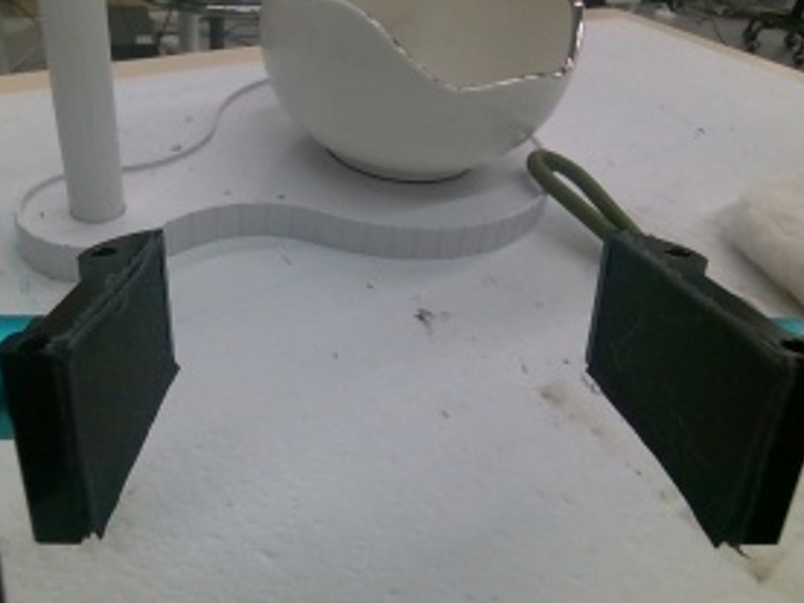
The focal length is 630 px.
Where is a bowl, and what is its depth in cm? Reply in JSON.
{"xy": [429, 39], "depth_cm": 32.3}
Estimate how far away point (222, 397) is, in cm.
19.3
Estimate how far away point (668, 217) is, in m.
0.314
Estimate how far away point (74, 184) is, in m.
0.229
